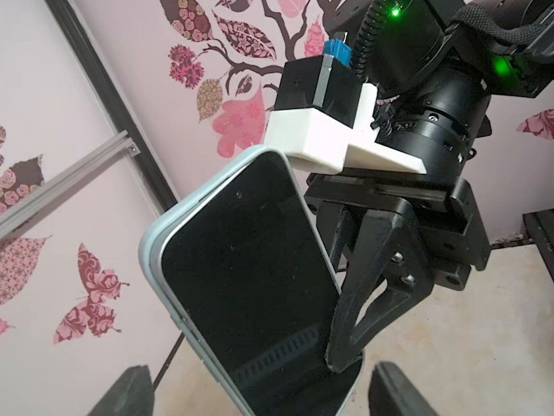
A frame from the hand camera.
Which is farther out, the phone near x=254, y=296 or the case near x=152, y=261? Farther: the phone
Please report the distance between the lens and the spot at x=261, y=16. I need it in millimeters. I'd estimate 656 mm.
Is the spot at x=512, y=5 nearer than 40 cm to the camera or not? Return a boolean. True
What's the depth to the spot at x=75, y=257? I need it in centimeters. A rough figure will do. Estimated at 72 cm.
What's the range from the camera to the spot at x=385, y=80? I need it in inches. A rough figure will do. Close to 9 in.
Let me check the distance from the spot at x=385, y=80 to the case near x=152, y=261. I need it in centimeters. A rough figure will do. Roughly 18 cm.
